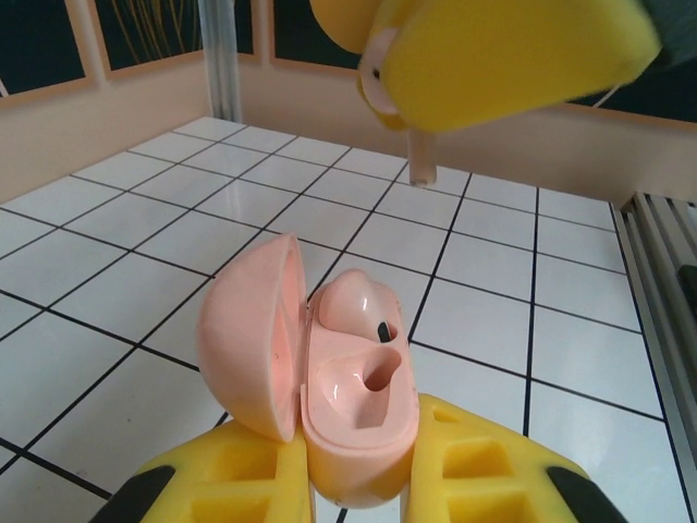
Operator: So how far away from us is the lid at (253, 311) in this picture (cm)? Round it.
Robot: 7 cm.
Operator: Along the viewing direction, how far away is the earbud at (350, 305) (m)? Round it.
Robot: It's roughly 0.08 m from the lens.
